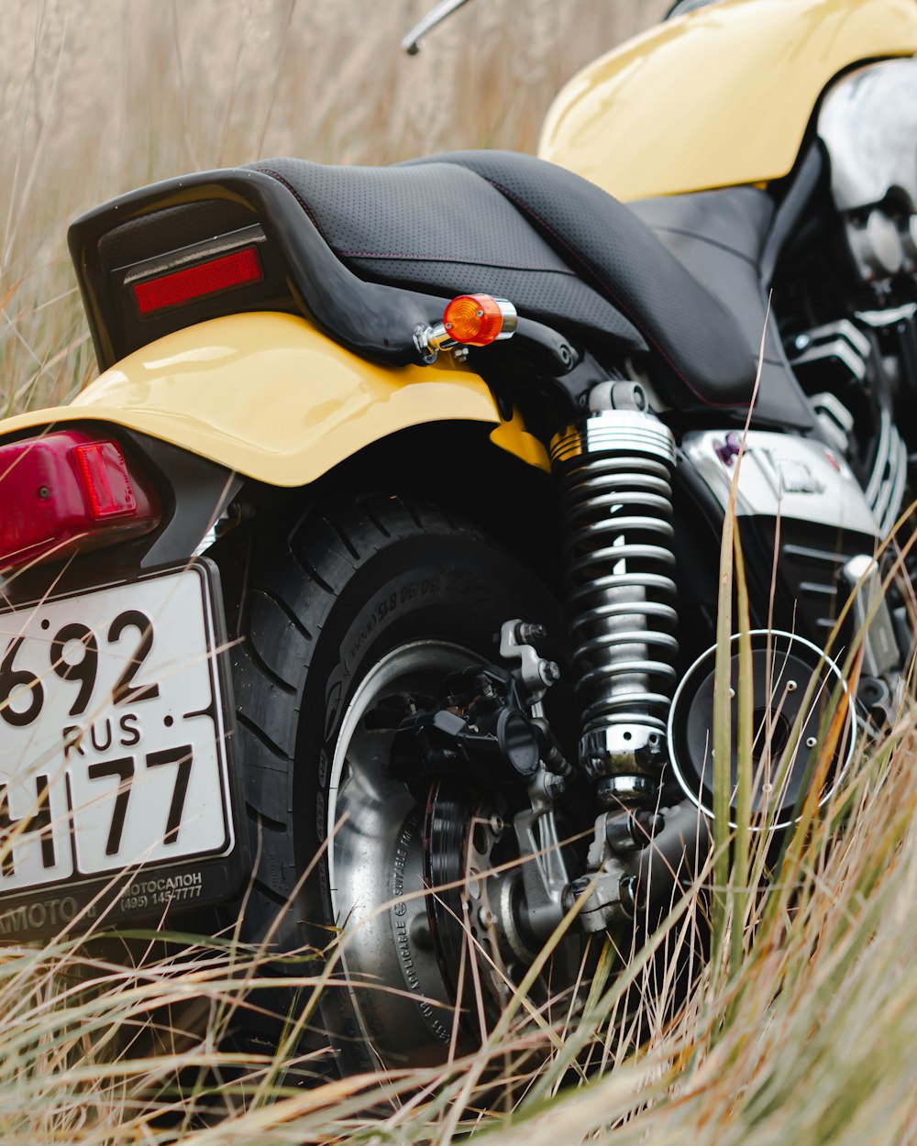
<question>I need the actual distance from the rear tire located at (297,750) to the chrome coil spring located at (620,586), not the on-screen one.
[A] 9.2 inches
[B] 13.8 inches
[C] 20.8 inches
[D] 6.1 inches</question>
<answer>[B]</answer>
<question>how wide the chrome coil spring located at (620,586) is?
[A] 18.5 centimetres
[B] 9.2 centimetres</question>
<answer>[B]</answer>
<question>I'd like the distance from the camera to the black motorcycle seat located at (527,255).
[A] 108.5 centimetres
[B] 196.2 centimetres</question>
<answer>[B]</answer>
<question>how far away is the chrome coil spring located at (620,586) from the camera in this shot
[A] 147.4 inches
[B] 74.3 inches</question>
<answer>[B]</answer>
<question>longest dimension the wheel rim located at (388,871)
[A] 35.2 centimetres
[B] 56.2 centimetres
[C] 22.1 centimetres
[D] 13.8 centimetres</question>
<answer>[A]</answer>
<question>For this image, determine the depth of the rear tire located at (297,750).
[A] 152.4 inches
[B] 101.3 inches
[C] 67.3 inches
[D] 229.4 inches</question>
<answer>[C]</answer>
